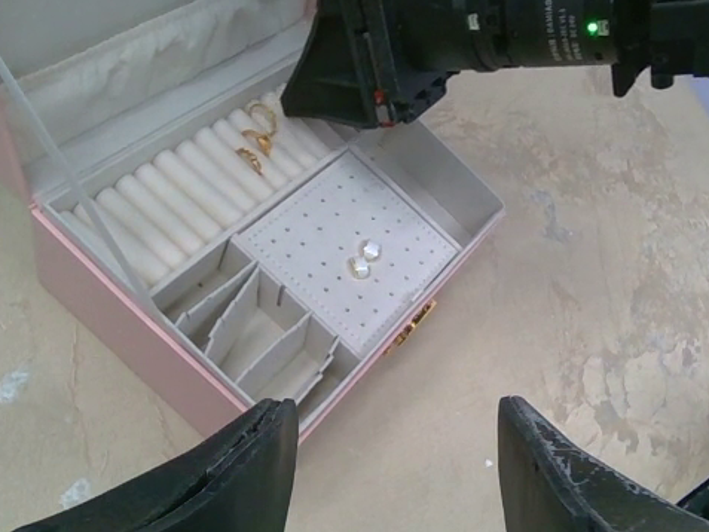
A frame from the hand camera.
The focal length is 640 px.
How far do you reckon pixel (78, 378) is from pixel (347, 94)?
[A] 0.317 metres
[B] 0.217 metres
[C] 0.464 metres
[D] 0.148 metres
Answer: B
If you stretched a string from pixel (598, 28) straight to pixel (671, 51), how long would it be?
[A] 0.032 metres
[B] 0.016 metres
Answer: A
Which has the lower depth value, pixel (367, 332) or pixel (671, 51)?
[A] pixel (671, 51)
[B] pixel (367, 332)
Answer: A
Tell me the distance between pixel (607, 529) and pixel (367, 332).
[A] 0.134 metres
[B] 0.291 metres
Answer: B
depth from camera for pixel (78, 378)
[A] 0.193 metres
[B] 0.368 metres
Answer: B
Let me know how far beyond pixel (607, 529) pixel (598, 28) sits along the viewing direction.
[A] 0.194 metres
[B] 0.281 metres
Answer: A
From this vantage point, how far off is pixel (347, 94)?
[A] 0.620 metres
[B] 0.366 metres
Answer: B
